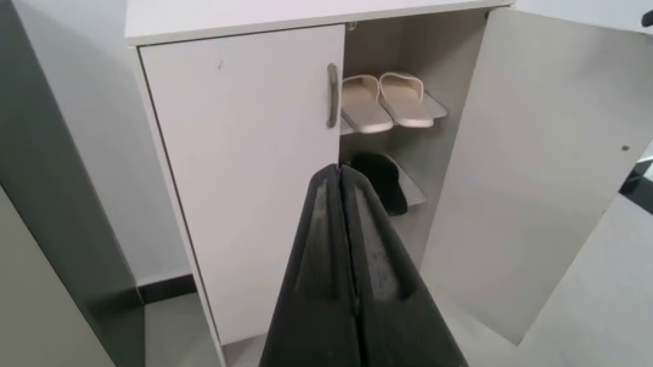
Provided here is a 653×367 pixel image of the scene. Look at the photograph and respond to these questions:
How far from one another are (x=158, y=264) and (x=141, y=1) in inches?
24.81

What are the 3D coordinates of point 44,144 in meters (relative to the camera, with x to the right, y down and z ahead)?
(-0.418, -0.059, 0.574)

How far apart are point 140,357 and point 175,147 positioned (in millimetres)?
615

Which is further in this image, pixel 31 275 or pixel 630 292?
pixel 630 292

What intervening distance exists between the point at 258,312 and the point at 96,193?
1.308 ft

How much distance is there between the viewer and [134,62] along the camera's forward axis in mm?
413

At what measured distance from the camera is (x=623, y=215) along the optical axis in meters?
1.29

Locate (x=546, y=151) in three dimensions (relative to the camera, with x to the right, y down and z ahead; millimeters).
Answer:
(308, -45, 584)

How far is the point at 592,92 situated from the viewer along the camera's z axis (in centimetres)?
51.3

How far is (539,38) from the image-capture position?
0.53 m

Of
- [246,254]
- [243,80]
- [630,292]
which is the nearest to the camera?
[243,80]

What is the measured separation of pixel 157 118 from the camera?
46.4 cm

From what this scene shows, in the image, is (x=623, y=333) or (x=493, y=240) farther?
(x=623, y=333)

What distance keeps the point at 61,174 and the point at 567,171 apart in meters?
0.76

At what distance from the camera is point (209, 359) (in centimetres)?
90.1

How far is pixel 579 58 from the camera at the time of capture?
507 mm

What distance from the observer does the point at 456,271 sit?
2.673 ft

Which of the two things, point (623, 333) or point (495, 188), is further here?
point (623, 333)

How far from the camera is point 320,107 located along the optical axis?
53.3cm

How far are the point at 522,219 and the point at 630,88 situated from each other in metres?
0.24

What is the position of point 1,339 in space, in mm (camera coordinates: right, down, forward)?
(-504, 242, 587)

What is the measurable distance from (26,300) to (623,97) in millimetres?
835

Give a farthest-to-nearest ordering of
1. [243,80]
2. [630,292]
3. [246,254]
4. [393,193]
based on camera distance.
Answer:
[630,292], [393,193], [246,254], [243,80]
